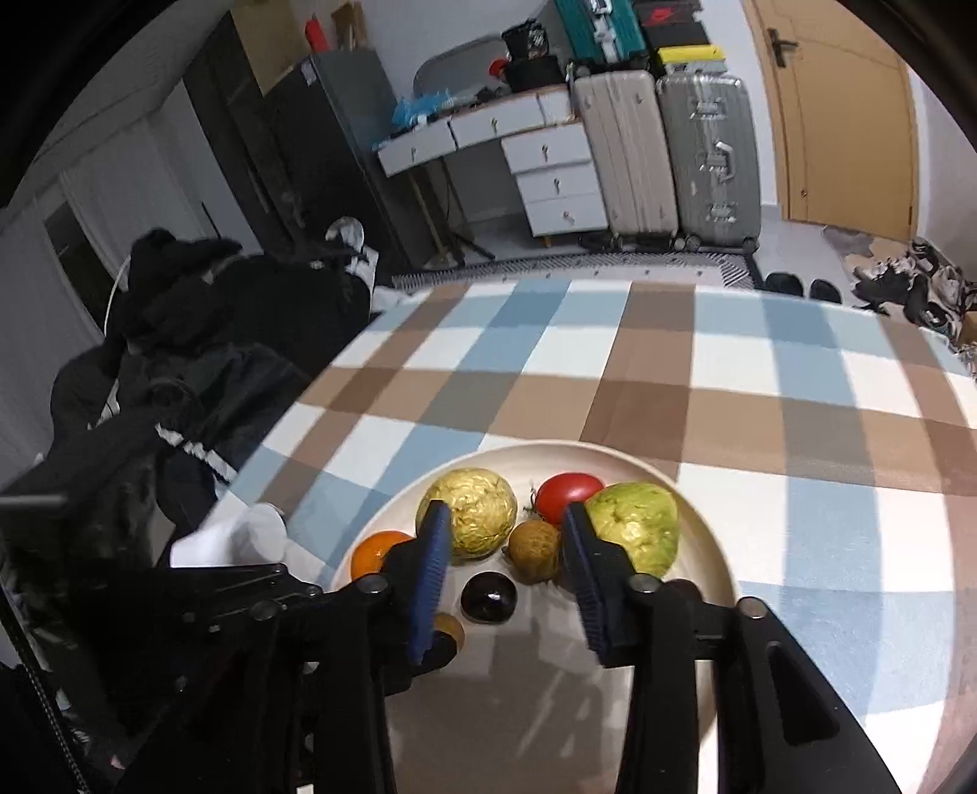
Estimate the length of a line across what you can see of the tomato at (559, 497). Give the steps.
True span ≈ 3.2 cm
Endpoints: (539, 514), (587, 474)
Span in pixels = √((587 - 539)² + (514 - 474)²) = 62 px
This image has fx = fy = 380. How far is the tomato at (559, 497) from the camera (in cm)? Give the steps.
Distance from the camera = focal length · true span / span in pixels = 380 · 3.2 / 62 = 19.6 cm
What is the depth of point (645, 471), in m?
0.181
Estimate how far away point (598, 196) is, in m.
1.441
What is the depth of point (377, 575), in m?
0.082
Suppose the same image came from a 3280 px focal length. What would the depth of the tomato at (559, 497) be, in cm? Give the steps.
Distance from the camera = focal length · true span / span in pixels = 3280 · 3.2 / 62 = 169.3 cm
